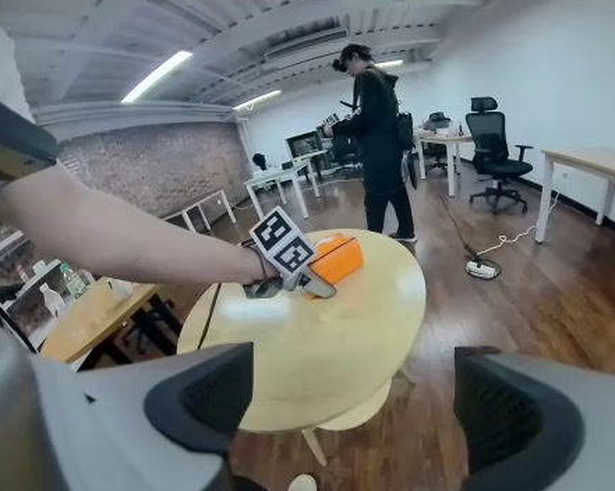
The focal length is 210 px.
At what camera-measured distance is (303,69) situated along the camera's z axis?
4.376 m

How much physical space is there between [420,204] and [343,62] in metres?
1.914

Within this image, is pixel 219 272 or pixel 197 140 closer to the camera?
pixel 219 272

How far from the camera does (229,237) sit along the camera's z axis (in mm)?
3568

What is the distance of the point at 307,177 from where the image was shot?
5.976 m

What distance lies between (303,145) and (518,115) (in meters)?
5.527

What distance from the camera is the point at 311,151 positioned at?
20.592 ft

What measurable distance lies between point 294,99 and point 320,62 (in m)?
1.466

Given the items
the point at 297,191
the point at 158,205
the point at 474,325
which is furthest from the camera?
the point at 158,205

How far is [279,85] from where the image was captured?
5.094 metres

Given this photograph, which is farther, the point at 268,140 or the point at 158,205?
the point at 268,140

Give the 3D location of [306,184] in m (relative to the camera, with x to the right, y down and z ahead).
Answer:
(-0.064, -1.645, 5.654)

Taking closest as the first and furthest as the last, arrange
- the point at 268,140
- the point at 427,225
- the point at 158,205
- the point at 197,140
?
the point at 427,225 → the point at 158,205 → the point at 197,140 → the point at 268,140

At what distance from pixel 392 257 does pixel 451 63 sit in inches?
198.62

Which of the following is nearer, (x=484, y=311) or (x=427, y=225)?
(x=484, y=311)

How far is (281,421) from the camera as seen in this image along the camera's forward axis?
237 mm

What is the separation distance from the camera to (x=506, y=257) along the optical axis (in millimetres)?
1138

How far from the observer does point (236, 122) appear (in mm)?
6043

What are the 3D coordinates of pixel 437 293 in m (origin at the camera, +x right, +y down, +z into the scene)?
(0.814, 0.313, 1.158)

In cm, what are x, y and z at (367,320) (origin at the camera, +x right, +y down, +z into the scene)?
(10.0, 13.0, 34.0)

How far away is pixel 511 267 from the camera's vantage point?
3.441ft

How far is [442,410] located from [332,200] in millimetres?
3380

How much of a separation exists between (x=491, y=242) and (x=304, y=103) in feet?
19.359
